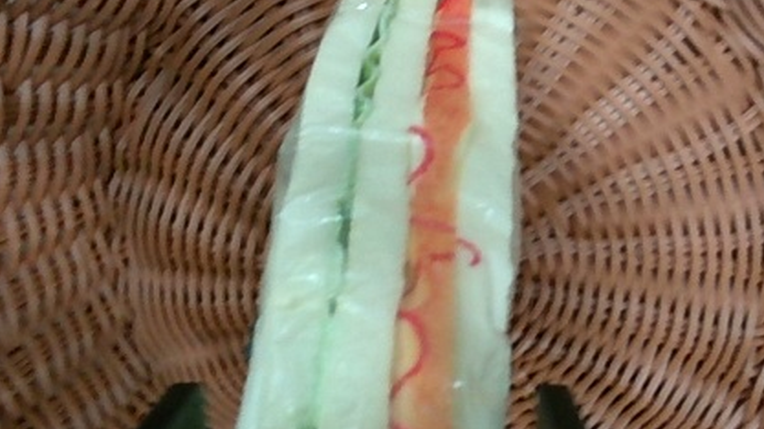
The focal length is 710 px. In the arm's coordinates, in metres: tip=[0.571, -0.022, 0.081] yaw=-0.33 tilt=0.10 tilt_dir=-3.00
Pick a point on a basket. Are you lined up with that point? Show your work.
Basket: pixel (763, 70)
Where the gripper would land: (375, 407)
Offset right in the image ≈ 0.104 m
Offset up in the image ≈ 0.073 m
Image right, in the arm's axes = (cos(yaw), sin(yaw)) = (cos(-0.33), sin(-0.33)) = (0.946, -0.324)
Image up, in the arm's axes = (-sin(yaw), cos(yaw)) = (0.324, 0.946)
Move = offset right · image right + offset up · image up = 0.104 · (0.946, -0.324) + 0.073 · (0.324, 0.946) = (0.122, 0.035) m
New position = tip + move = (0.571, -0.022) + (0.122, 0.035) = (0.693, 0.013) m
Distance to move = √(0.122² + 0.035²) = 0.127 m
Lined up (within 0.02 m)? 0.127 ≥ 0.02, so no
